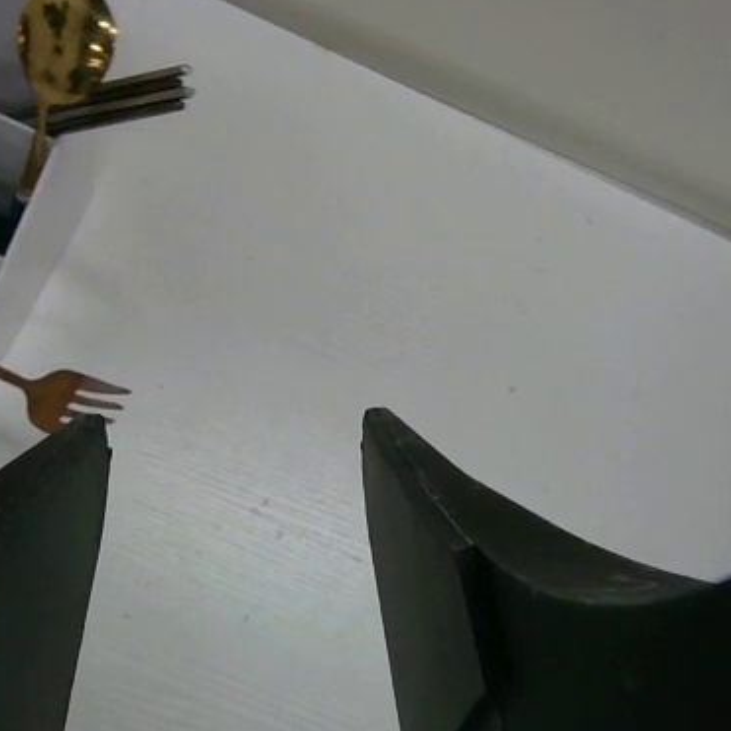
- the fork distance (gripper tips) (mm): 169
